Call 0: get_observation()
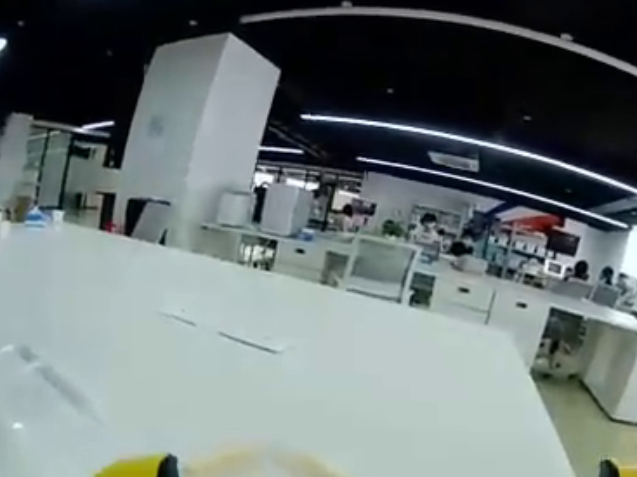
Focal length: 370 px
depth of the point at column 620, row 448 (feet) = 5.0
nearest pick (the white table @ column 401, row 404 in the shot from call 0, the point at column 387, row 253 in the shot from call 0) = white table @ column 401, row 404 in the shot from call 0
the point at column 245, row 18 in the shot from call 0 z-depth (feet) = 10.0
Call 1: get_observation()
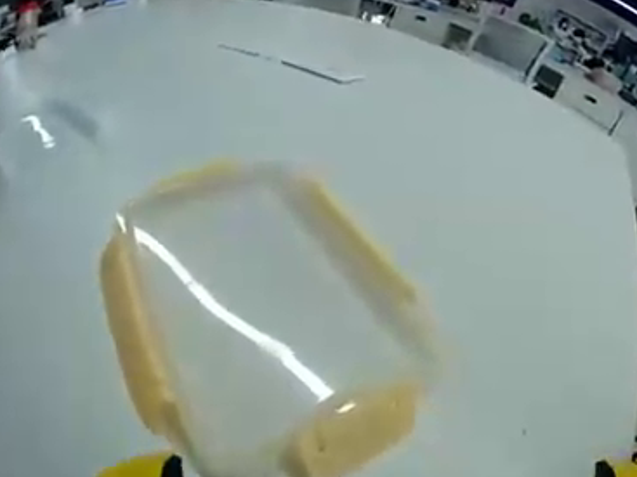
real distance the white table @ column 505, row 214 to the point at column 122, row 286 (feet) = 1.0
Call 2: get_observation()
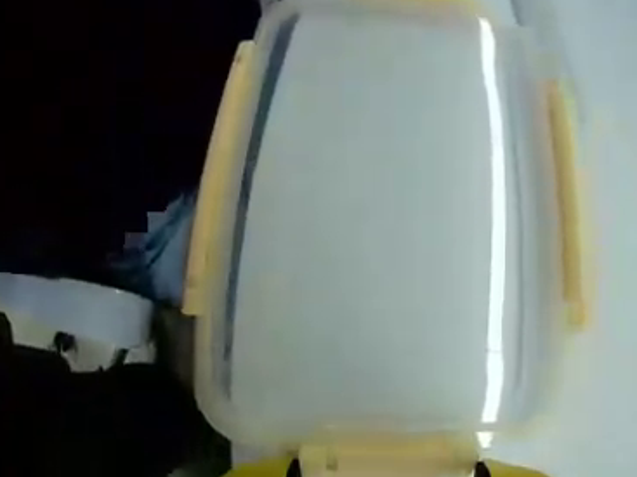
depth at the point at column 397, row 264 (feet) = 0.4
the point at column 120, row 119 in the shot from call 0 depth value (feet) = 12.4
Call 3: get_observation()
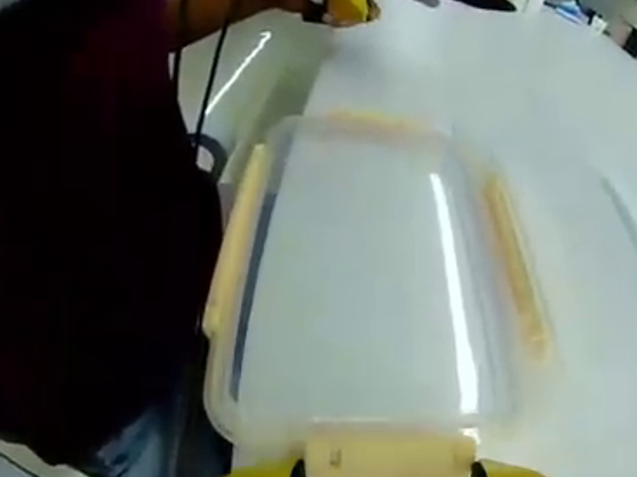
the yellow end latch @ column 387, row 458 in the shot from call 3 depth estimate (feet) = 0.4
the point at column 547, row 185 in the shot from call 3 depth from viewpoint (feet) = 0.8
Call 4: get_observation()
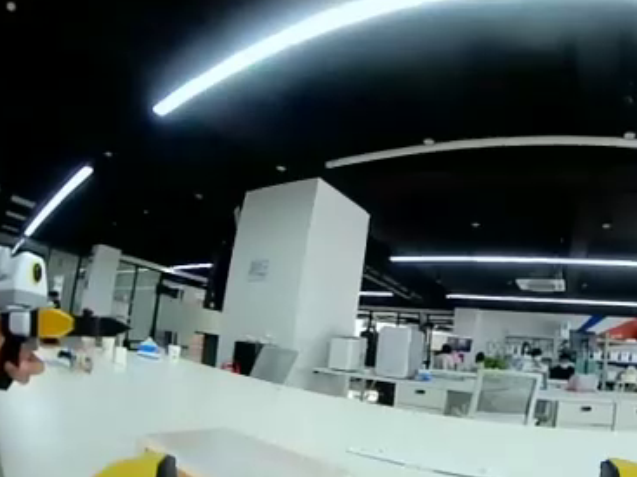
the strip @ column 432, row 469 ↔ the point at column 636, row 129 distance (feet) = 10.0
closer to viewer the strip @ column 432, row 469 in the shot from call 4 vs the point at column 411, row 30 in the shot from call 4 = strip @ column 432, row 469 in the shot from call 4
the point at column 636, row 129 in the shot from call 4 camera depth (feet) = 6.6
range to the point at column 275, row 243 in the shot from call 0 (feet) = 10.0
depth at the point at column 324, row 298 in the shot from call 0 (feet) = 3.4
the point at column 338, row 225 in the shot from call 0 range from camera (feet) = 18.4
